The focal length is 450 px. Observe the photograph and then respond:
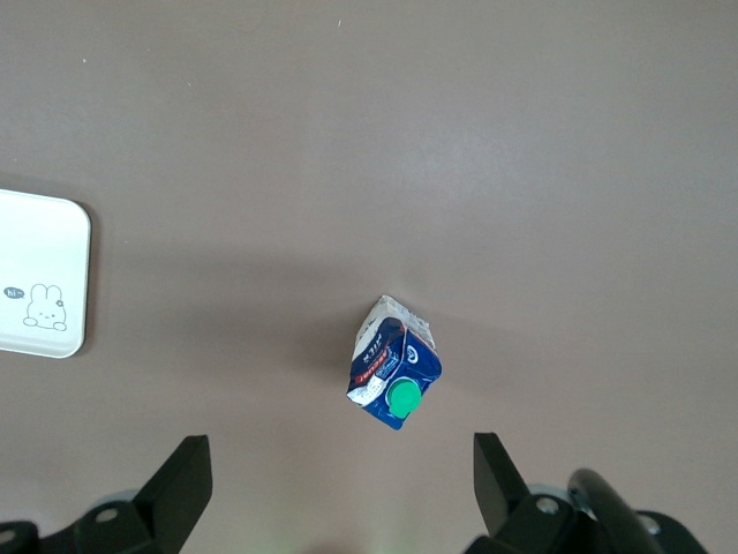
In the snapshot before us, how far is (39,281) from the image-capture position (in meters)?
0.605

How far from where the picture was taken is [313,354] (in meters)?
0.624

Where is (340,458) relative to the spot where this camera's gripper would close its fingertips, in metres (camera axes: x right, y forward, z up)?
(-0.034, 0.486, -0.203)

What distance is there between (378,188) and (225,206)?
20.5cm

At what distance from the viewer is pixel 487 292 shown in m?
0.607

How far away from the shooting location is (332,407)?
637 millimetres

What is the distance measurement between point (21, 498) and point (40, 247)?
0.386 meters

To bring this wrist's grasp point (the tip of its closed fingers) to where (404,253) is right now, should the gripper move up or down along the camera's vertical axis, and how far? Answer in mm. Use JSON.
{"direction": "up", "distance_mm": 94}

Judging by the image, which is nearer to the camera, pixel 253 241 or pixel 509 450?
pixel 253 241

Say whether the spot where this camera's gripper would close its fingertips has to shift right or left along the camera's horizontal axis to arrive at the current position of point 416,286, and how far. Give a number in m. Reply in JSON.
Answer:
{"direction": "right", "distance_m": 0.072}

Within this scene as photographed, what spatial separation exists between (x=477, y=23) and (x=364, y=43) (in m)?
0.143

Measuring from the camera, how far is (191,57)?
562 millimetres

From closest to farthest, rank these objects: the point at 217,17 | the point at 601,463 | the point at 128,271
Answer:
the point at 217,17 → the point at 128,271 → the point at 601,463

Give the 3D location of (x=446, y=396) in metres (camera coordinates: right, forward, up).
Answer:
(0.106, 0.632, -0.166)

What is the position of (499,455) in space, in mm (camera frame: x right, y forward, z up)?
(37, 128, -51)

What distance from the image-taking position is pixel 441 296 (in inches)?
23.94

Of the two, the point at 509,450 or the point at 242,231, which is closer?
the point at 242,231

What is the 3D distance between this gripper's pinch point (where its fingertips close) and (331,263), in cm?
44.8

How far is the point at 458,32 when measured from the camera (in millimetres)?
553

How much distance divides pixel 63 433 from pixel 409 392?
551 millimetres

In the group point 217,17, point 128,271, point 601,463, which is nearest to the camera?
point 217,17

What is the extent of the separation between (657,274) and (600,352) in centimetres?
13.1

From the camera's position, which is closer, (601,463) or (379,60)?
(379,60)

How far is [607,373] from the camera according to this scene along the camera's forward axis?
0.624m

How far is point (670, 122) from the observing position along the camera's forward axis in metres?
0.567

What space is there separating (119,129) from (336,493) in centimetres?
58.8

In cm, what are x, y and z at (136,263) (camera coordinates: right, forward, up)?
(-32.1, 60.5, 2.1)
